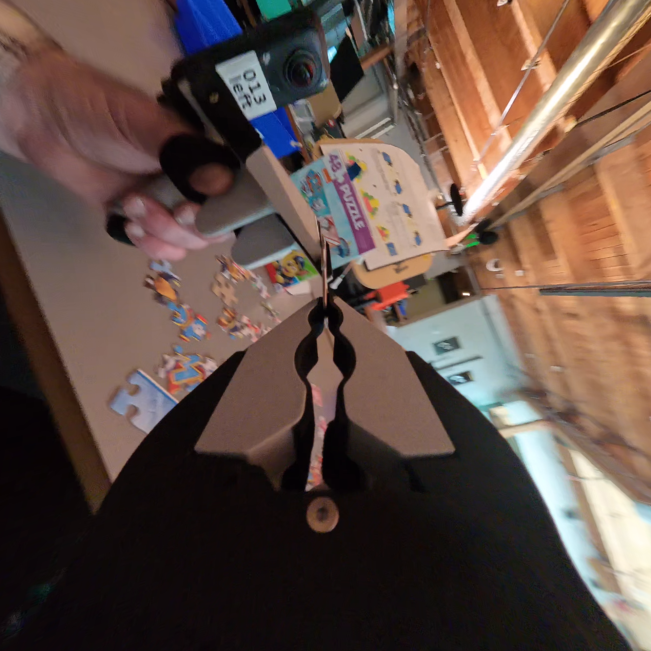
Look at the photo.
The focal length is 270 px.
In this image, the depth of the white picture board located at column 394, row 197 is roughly 0.64 metres.
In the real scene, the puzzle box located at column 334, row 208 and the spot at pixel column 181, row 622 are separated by 0.51 metres, point to point.
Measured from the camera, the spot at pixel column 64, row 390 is 0.19 metres away.
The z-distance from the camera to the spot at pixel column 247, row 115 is 0.22 metres.
